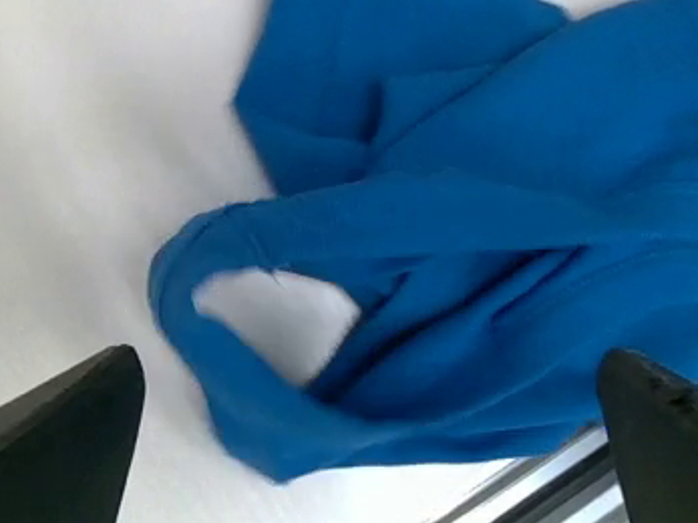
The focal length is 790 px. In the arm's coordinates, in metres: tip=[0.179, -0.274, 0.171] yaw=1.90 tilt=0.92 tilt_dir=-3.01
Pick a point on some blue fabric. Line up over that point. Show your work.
Blue fabric: pixel (534, 190)
Where the gripper would land: (276, 333)
Gap right in the image ~ 0.085 m
Gap up in the image ~ 0.053 m
Image right, in the arm's axes = (cos(yaw), sin(yaw)) = (cos(1.90), sin(1.90)) = (-0.323, 0.946)
Image up, in the arm's axes = (-sin(yaw), cos(yaw)) = (-0.946, -0.323)
Move = gap right * image right + gap up * image up = 0.085 * (-0.323, 0.946) + 0.053 * (-0.946, -0.323) = (-0.078, 0.063) m
New position = tip + move = (0.179, -0.274) + (-0.078, 0.063) = (0.101, -0.211) m
Distance to move = sqrt((-0.078)**2 + 0.063**2) = 0.100 m
Lined up before moving (within 0.02 m)? 0.100 >= 0.02, so no
